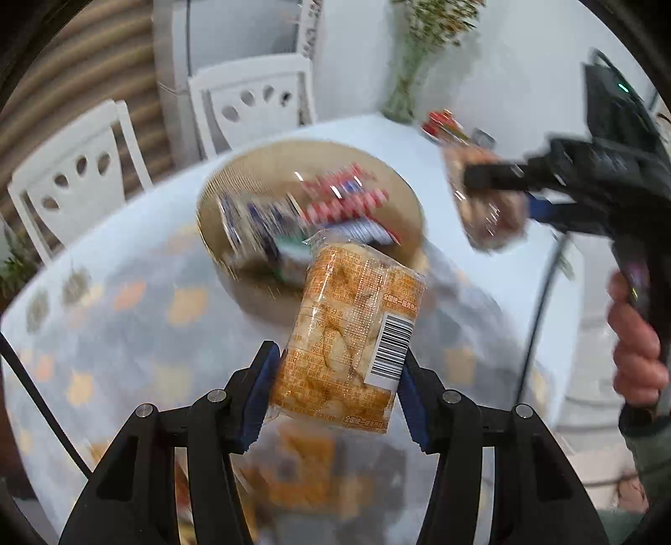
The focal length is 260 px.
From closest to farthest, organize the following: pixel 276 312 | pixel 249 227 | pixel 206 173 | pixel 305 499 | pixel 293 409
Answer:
pixel 293 409 < pixel 305 499 < pixel 249 227 < pixel 276 312 < pixel 206 173

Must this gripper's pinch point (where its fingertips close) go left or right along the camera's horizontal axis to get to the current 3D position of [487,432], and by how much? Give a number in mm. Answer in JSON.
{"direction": "right", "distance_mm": 47}

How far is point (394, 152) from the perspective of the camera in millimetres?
507

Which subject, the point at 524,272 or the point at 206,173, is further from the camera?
the point at 206,173

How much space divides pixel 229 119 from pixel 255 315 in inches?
20.86

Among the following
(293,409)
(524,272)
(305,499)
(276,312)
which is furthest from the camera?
(524,272)

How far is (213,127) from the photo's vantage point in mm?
492

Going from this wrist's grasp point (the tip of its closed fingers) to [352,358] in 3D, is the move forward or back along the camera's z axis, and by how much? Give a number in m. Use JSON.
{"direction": "back", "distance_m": 0.037}

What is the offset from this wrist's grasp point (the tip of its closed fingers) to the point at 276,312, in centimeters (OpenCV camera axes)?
(-5.8, -0.2, 13.2)

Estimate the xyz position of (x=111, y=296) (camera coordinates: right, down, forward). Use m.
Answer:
(-0.280, 0.020, 0.238)

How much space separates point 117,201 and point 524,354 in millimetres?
845

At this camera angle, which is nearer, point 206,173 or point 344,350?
point 344,350

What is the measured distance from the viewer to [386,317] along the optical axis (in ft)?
0.328

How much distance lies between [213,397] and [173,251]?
0.285m

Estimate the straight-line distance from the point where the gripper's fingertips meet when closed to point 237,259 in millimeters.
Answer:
145

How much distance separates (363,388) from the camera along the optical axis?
0.300 feet

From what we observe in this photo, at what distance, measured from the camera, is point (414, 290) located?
105 millimetres

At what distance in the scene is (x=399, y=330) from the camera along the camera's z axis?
0.100 m

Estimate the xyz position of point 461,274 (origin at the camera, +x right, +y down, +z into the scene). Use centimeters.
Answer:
(17.6, -0.8, 32.3)

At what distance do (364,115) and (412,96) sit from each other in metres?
0.156

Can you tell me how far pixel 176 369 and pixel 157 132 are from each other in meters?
1.599

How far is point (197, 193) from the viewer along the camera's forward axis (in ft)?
1.198

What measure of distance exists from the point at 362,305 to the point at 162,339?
0.236 meters

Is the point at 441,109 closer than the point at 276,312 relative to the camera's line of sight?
No

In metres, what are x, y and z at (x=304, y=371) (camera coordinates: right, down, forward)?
(-0.010, 0.033, 0.090)

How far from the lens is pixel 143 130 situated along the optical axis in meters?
1.018

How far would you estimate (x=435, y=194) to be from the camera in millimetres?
431
